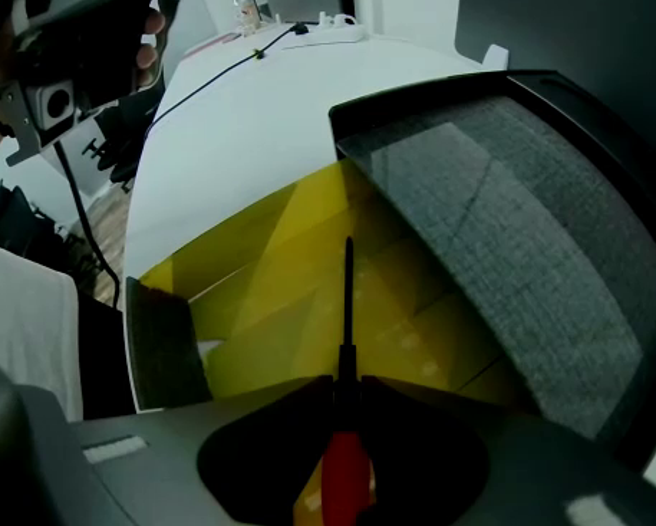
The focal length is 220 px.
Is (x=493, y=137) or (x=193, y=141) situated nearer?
(x=493, y=137)

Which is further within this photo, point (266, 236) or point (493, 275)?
point (266, 236)

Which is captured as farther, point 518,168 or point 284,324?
point 284,324

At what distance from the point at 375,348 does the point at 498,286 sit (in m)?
0.074

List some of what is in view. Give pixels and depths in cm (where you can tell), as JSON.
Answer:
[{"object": "open drawer", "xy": [531, 239], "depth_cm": 6.7}, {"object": "screwdriver", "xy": [340, 482]}]

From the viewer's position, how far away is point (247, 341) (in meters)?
0.134

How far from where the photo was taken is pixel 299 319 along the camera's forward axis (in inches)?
5.25

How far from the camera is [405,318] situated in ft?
0.390

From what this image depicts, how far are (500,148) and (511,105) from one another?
0.215 feet

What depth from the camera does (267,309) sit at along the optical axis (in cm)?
14.0

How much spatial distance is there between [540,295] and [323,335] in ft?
0.362

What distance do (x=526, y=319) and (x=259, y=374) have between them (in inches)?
5.54

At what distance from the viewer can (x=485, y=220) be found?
0.075m

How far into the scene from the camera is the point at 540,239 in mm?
66

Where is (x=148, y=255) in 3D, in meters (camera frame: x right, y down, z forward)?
(-0.188, -0.010, 0.194)

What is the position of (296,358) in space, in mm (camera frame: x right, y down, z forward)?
(-20, 57, 124)

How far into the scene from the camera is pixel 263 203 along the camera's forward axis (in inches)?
4.84

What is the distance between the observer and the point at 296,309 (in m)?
0.136
